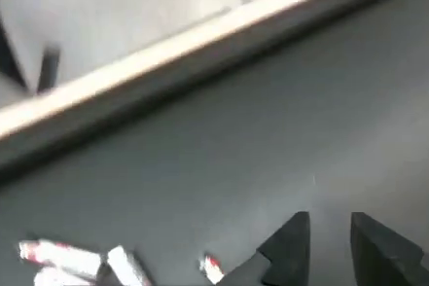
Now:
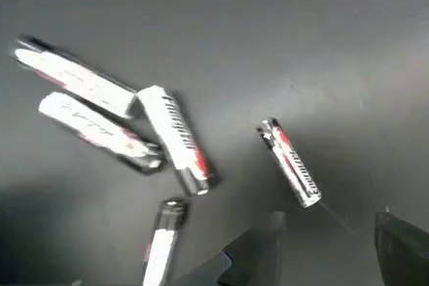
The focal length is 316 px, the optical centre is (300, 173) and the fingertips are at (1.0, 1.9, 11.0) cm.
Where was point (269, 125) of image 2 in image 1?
[203, 257]
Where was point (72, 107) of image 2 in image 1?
[58, 279]
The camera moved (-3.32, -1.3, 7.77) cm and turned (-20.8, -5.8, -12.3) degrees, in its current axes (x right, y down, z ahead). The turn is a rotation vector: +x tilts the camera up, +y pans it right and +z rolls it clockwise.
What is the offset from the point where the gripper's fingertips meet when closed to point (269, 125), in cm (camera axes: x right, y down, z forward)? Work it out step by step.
In image 1: (203, 257)
Lens distortion: small
Without the rotation = (203, 257) rotated by (20.8, 5.8, 12.3) degrees = (236, 122)
Disparity in x = 236 - 269 = -33 px
Pixels from centre = 236 - 300 = -64 px
Depth = (focal length · move right - pixels from centre · move ahead) / disparity = (316 · (-3.32) - (-64) · 7.77) / (-33) = (-1049.12 - (-497.28)) / (-33) = -551.84 / (-33) = 16.7 cm
Right of the camera = (x - centre x) · depth / focal length = (269 - 300) · 16.7 / 316 = -1.6 cm
Down from the camera = (y - centre y) · depth / focal length = (125 - 173) · 16.7 / 316 = -2.5 cm
From the fingertips = (right, down, depth) - fingertips = (-1.6, -2.5, 16.7) - (1.0, 1.9, 11.0) = (-2.6, -4.4, 5.7) cm
Between the fingers? no
